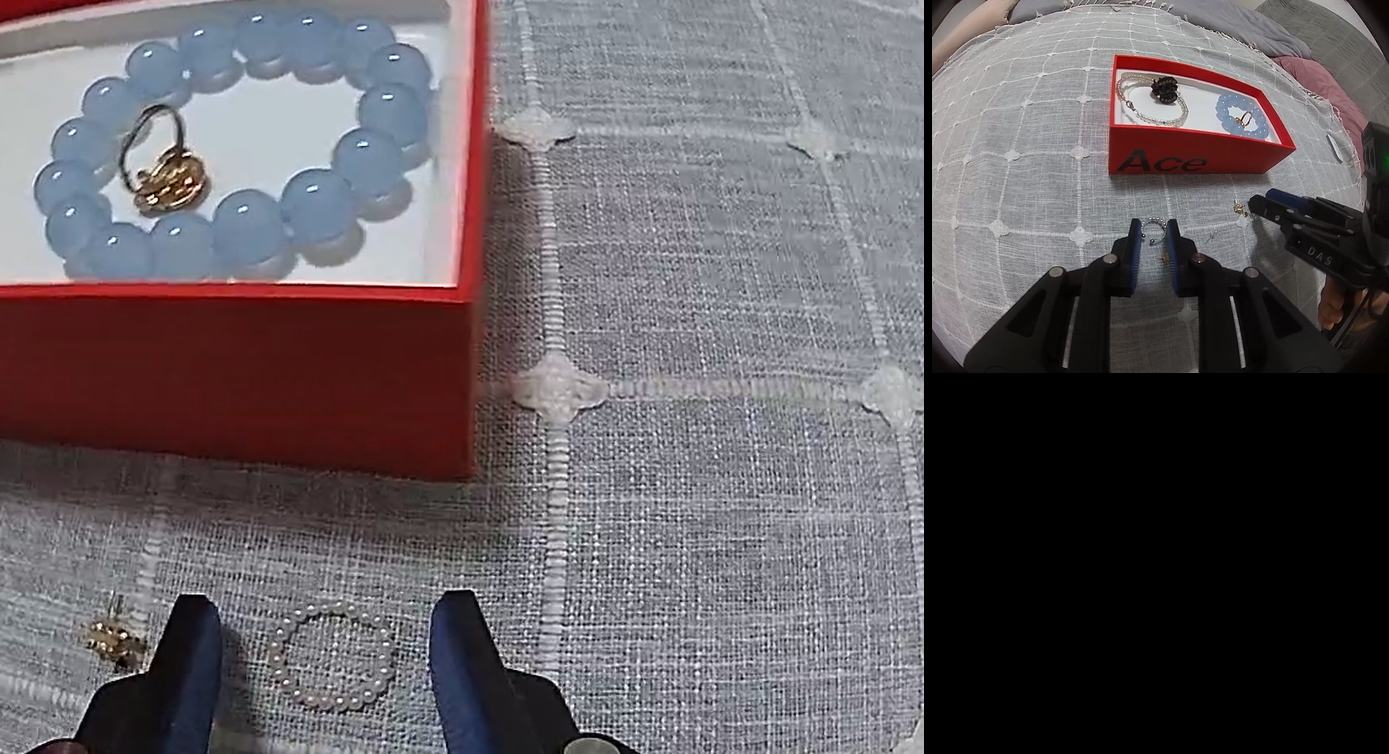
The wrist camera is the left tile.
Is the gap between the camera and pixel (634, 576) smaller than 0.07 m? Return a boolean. False
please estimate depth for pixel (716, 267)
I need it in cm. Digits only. 15.3
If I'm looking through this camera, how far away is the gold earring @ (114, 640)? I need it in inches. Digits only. 4.7
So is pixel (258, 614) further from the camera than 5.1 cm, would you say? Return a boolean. True
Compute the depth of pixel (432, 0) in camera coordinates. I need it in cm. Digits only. 13.3
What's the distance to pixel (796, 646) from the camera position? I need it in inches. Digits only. 4.6
